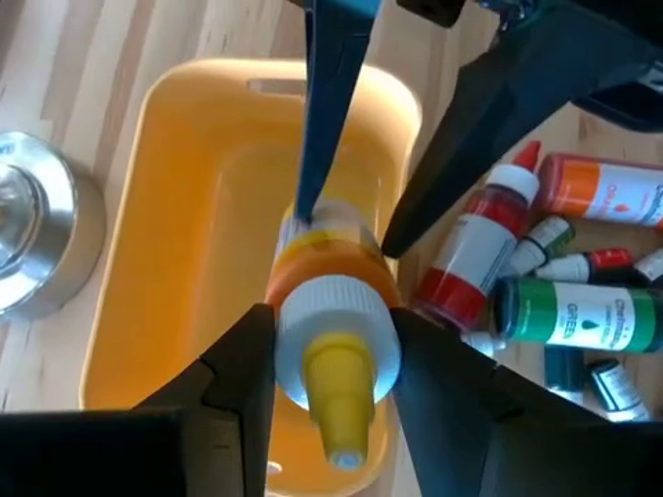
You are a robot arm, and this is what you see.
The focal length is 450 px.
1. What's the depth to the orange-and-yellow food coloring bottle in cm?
roughly 9.8cm
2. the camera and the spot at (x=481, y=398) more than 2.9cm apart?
yes
